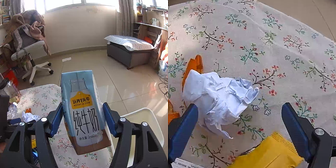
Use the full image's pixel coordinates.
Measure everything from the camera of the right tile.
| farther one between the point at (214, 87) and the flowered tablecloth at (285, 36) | the flowered tablecloth at (285, 36) |
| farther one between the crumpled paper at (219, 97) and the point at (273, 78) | the point at (273, 78) |
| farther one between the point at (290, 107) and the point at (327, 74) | the point at (327, 74) |
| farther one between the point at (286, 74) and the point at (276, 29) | the point at (276, 29) |
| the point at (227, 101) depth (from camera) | 13.9 centimetres |
